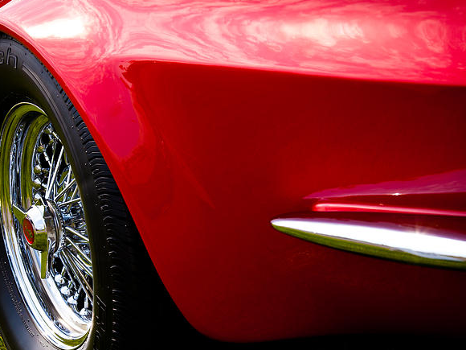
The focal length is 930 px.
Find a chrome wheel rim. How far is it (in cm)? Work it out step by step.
Pixel: (45, 228)
Edges: (21, 105), (69, 348)
Span in the image = √((69 − 21)² + (348 − 105)²) = 248 px
Actual span ≈ 40.6 cm
Depth = focal length × actual span / span in the image = 930 × 40.6 / 248 = 152.2 cm
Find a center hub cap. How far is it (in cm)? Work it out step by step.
Pixel: (36, 228)
Edges: (34, 206), (38, 250)
Span in the image = √((38 − 34)² + (250 − 206)²) = 44 px
Actual span ≈ 7.1 cm
Depth = focal length × actual span / span in the image = 930 × 7.1 / 44 = 150.1 cm
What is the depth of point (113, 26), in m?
1.165
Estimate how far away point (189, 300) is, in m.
1.180
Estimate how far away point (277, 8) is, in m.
1.069
